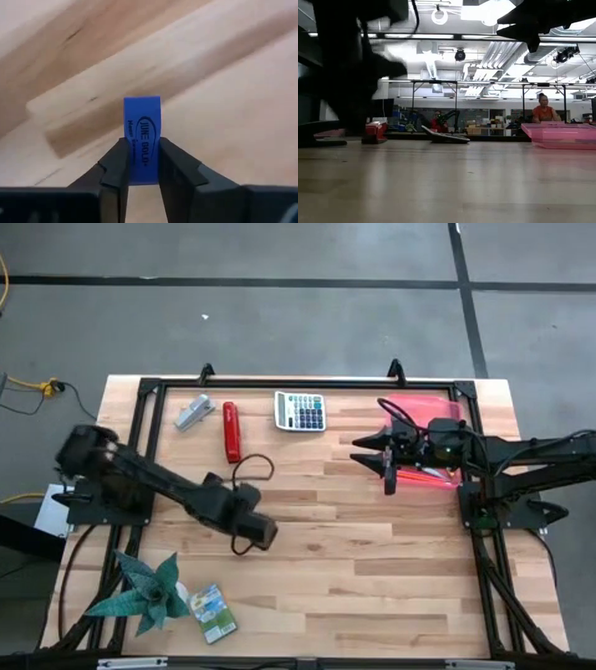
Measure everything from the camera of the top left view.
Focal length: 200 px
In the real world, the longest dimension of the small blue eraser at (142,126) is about 4 centimetres.
